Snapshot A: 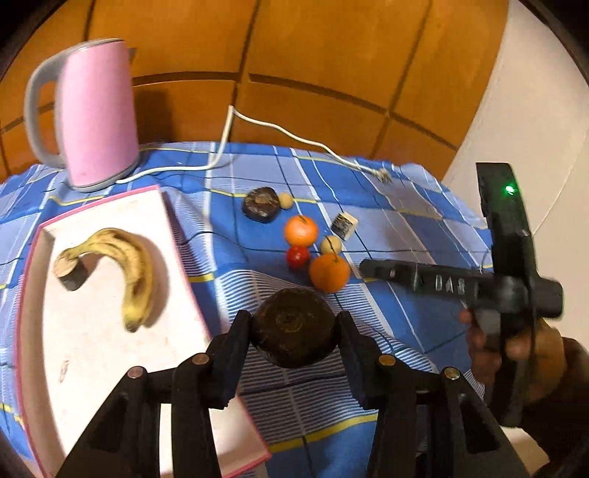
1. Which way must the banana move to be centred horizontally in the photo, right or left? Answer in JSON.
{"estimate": "right"}
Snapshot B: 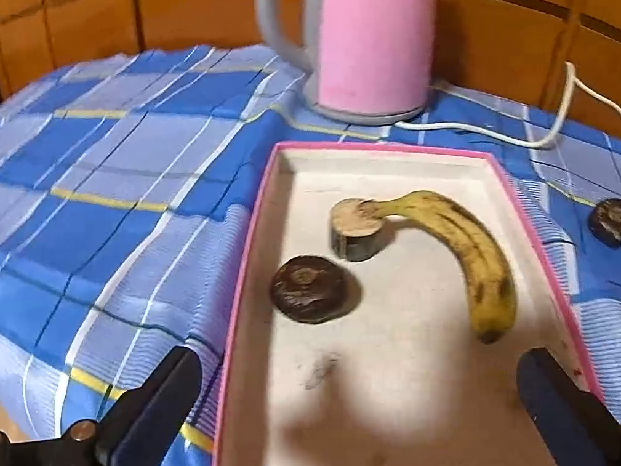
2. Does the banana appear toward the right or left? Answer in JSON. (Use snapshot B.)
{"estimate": "right"}
